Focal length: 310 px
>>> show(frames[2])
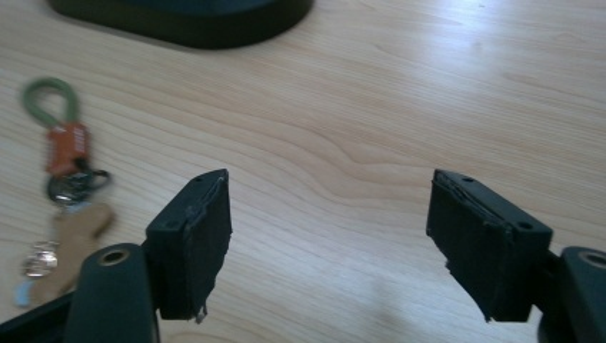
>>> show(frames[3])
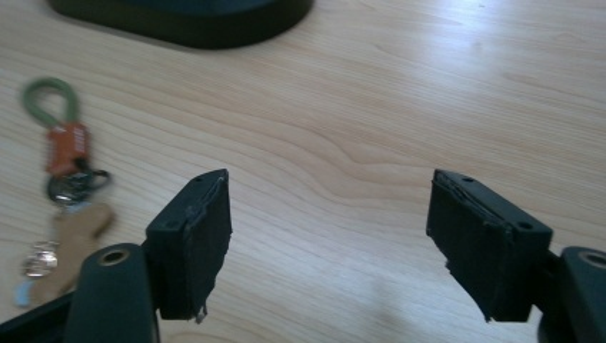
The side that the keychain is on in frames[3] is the left.
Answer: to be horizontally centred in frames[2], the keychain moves right.
